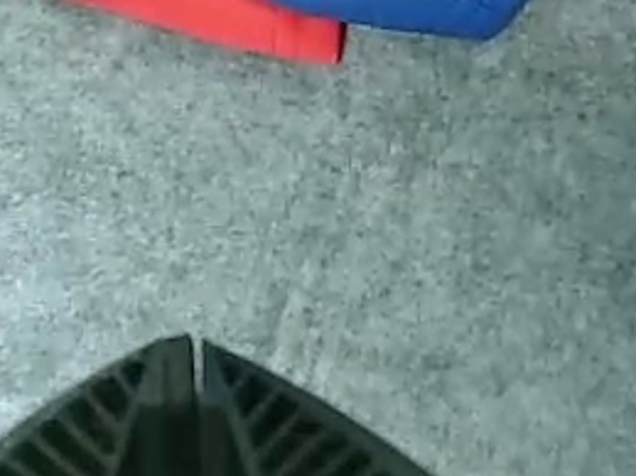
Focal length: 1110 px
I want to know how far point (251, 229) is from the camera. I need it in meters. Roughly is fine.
0.28 m.
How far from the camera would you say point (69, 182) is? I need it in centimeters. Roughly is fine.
28 cm.
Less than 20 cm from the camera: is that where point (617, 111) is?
No.
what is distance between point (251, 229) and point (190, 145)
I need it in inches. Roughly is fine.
1 in.
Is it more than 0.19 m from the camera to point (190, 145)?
Yes.
